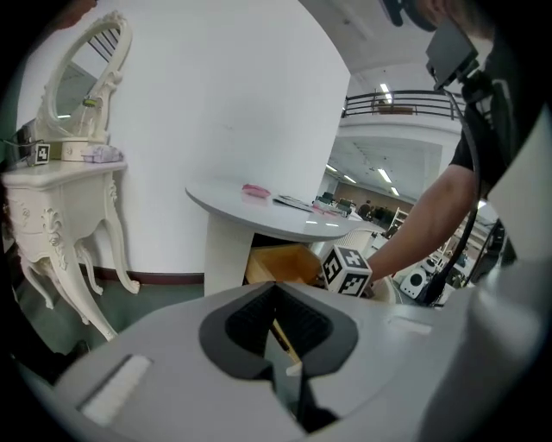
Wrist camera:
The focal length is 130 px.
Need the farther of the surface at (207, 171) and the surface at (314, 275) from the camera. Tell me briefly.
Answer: It's the surface at (207, 171).
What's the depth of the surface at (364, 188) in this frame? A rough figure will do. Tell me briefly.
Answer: Approximately 592 cm.
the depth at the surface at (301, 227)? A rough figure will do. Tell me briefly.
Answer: The camera is 24 cm from the surface at (301, 227).
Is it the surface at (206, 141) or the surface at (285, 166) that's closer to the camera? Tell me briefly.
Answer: The surface at (206, 141) is closest.
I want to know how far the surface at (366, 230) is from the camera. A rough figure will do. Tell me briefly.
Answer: It's about 62 cm away.
